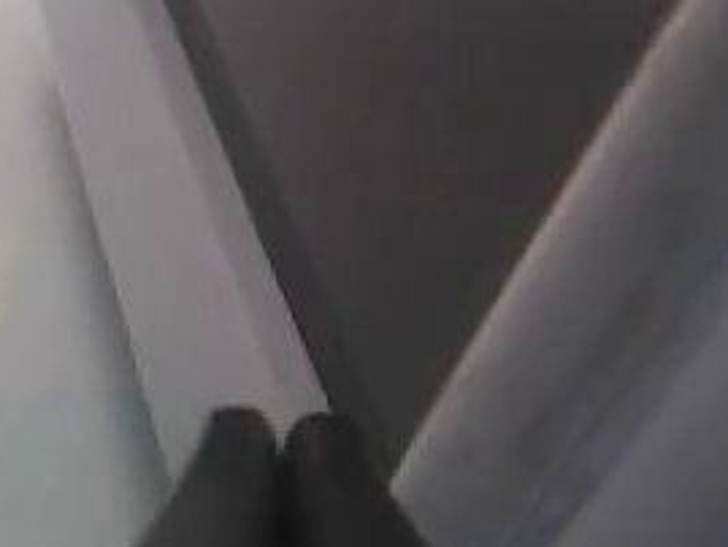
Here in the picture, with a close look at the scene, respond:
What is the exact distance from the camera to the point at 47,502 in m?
0.247

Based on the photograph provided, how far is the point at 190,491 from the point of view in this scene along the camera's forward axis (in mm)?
100

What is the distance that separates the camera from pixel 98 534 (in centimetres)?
24.5

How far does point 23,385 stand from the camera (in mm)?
264

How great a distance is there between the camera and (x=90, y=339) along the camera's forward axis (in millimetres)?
277

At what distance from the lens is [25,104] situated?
1.076 feet
